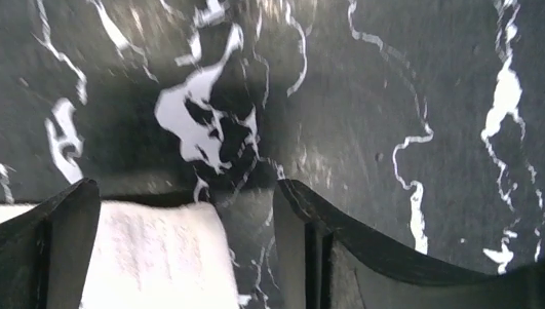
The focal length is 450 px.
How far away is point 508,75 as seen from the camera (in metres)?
0.19

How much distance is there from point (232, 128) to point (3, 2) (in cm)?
10.1

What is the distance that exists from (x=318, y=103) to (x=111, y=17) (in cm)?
8.8

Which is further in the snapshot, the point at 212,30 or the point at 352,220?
the point at 212,30

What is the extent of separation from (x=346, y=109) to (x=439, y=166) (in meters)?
0.05

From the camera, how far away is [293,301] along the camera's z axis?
0.12 meters

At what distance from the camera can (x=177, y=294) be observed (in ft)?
0.66

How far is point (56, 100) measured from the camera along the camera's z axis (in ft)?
0.55

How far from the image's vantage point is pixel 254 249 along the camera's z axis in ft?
0.65

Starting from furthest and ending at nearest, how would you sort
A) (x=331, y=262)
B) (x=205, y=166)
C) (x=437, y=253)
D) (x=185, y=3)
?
1. (x=437, y=253)
2. (x=205, y=166)
3. (x=185, y=3)
4. (x=331, y=262)

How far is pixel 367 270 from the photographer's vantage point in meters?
0.07

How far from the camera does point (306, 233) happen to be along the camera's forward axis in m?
0.11

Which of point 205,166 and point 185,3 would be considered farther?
point 205,166

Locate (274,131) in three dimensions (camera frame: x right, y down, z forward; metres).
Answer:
(0.000, -0.009, 0.183)

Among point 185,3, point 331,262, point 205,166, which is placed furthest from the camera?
point 205,166

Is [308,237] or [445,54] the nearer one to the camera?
[308,237]

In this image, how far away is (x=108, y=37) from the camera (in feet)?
0.53

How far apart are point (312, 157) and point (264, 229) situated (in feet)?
0.12

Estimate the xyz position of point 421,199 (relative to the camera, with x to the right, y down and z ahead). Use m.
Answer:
(0.062, 0.019, 0.201)

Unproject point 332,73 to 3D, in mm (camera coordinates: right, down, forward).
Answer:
(23, -32, 179)

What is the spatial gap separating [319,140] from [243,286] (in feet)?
0.25

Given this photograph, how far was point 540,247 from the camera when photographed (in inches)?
8.46

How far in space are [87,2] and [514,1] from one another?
16.2 centimetres
